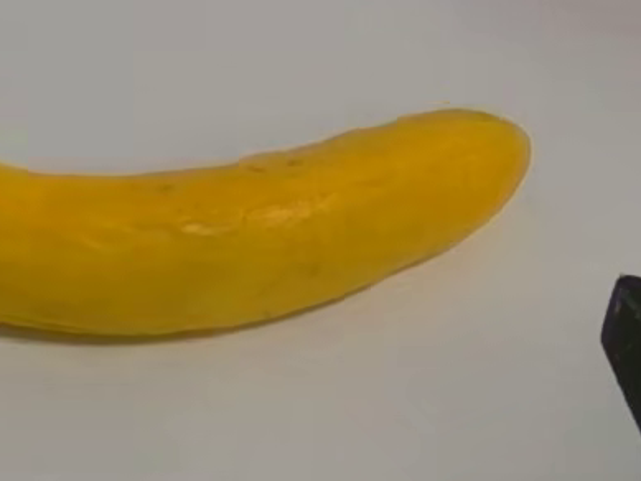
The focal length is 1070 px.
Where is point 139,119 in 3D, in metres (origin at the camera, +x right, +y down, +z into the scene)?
(-0.057, -0.037, 0.329)

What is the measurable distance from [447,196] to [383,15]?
148 mm

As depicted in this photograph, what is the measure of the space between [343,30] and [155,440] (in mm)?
204

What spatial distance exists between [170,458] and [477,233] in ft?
0.400

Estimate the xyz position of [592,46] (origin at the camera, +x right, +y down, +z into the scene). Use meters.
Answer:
(0.094, -0.068, 0.411)

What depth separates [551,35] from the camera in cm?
41.3

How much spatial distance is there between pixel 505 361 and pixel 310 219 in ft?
0.204

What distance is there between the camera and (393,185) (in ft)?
0.870

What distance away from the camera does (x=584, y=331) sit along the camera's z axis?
11.30 inches

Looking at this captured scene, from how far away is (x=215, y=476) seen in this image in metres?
0.228

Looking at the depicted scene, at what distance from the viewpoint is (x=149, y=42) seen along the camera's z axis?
1.196 feet

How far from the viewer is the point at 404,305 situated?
0.283m

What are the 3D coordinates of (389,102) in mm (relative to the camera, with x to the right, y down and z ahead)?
(20, -44, 358)

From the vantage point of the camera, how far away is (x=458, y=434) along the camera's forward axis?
0.251 meters

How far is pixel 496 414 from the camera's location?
0.849ft

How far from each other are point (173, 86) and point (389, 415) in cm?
14.6

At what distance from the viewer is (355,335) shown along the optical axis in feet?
0.887
